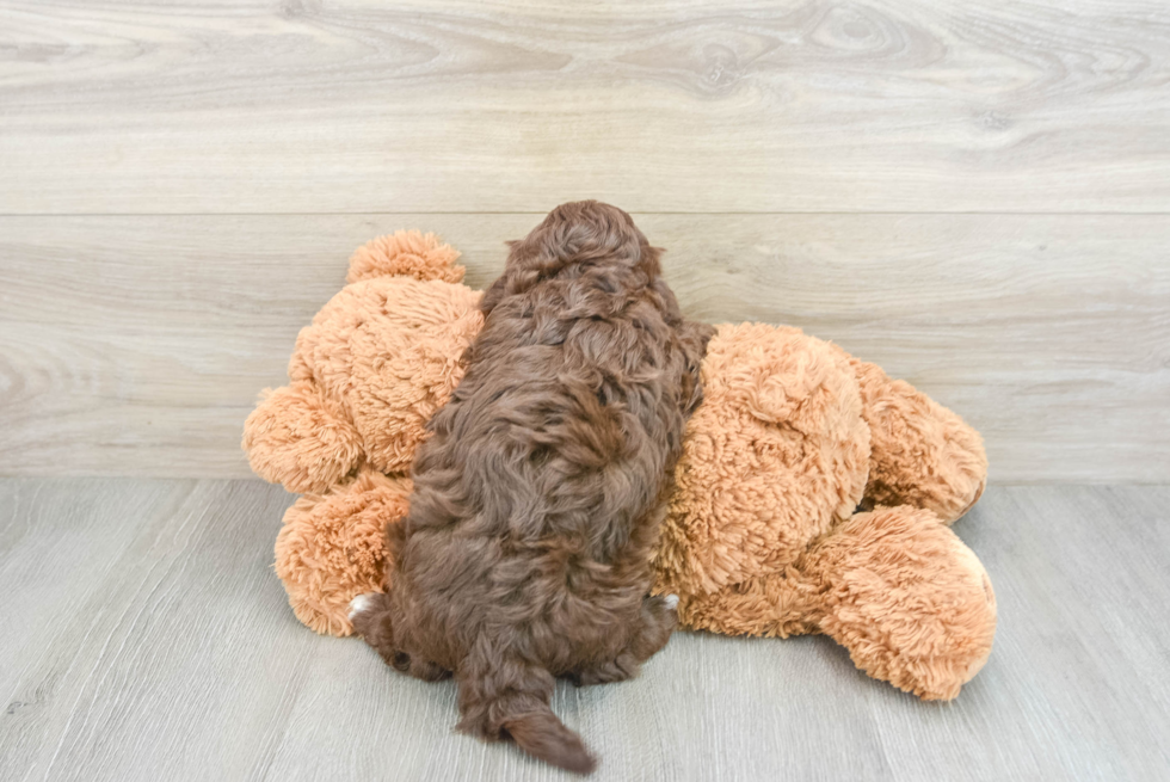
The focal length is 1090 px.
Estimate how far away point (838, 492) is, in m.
0.608
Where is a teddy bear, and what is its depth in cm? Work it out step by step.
Pixel: (739, 506)
Edge pixels: (262, 393), (978, 560)
Apparent span = √((978 - 262)² + (560 - 393)²) = 735 px
True span ≈ 41.0 cm
Distance = focal length · true span / apparent span = 1090 · 41.0 / 735 = 60.8 cm
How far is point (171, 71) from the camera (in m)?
0.667
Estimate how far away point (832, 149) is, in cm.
66.9
